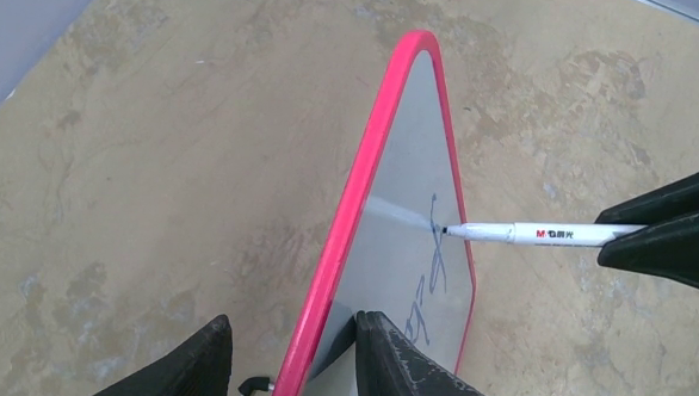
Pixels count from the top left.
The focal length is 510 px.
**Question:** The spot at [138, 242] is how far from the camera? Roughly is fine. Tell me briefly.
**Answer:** About 434 millimeters from the camera.

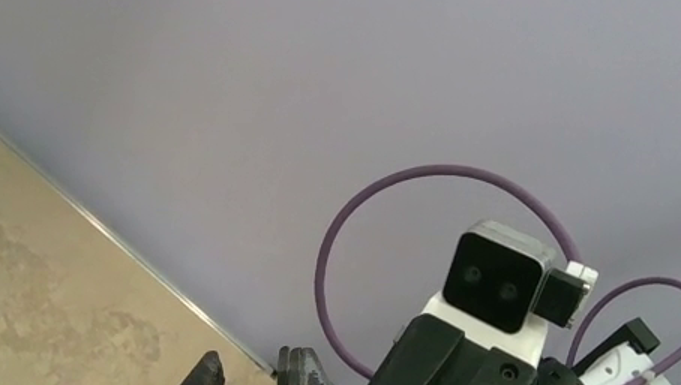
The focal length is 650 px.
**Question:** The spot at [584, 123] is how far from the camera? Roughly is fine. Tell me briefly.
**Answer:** About 672 millimeters from the camera.

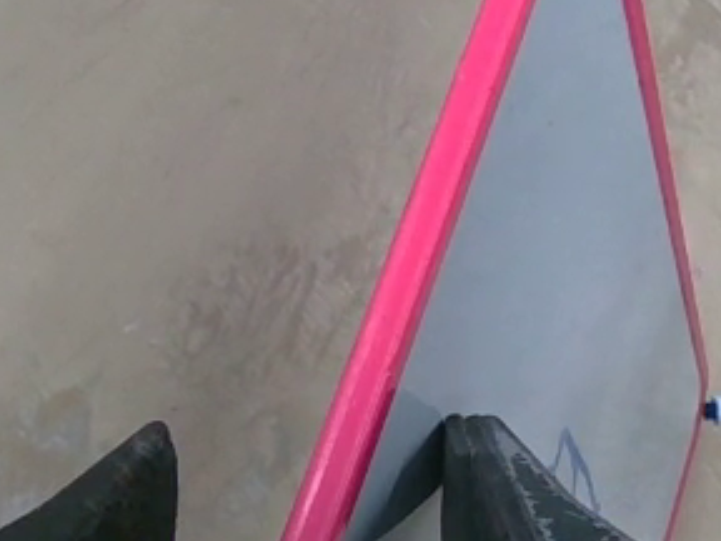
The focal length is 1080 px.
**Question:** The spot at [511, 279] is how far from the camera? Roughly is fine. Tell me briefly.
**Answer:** About 164 millimeters from the camera.

